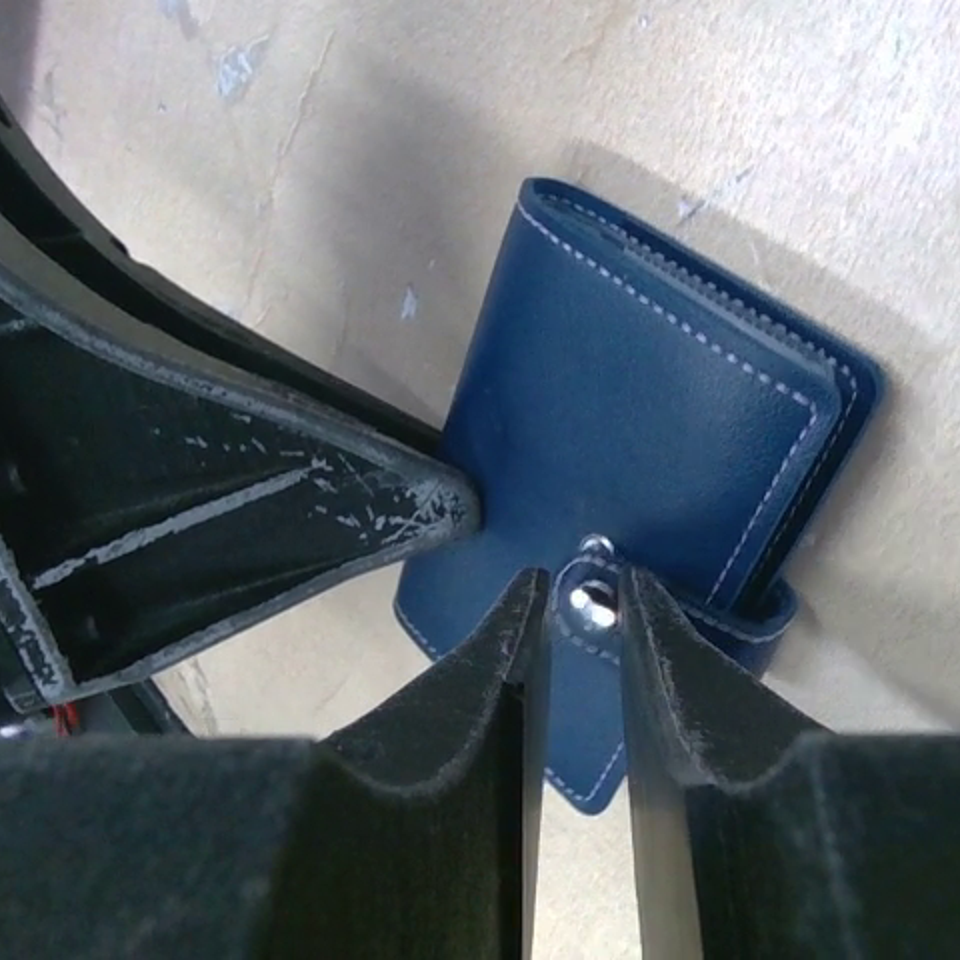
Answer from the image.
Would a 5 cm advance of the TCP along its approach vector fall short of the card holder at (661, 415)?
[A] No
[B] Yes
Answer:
A
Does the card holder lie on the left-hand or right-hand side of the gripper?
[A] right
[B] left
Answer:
A
